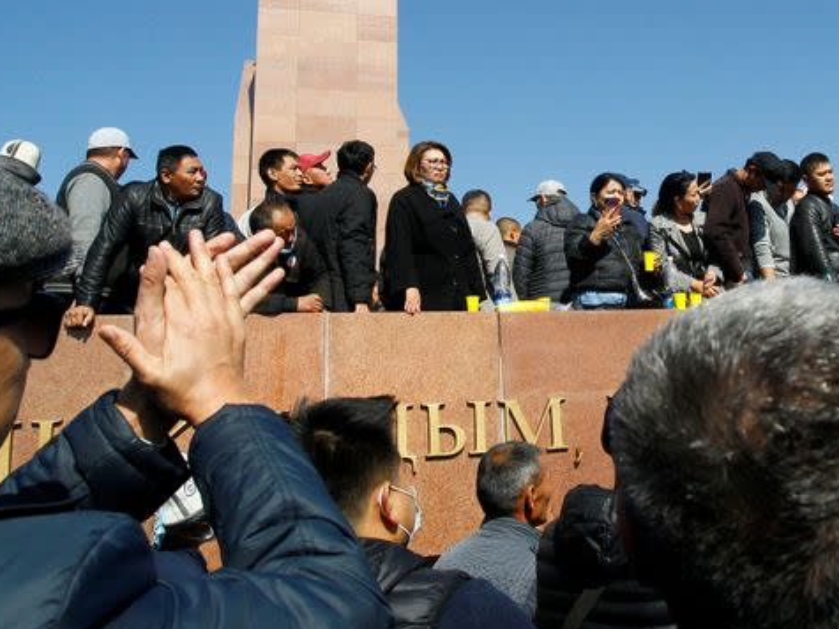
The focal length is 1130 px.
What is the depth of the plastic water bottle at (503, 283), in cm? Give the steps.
Edge pixels: (499, 259), (505, 304)
Real span ≈ 35.4 cm
Span in pixels = √((505 − 499)² + (304 − 259)²) = 45 px
Distance from the camera = focal length × real span ÷ span in pixels = 1130 × 35.4 ÷ 45 = 888.9 cm
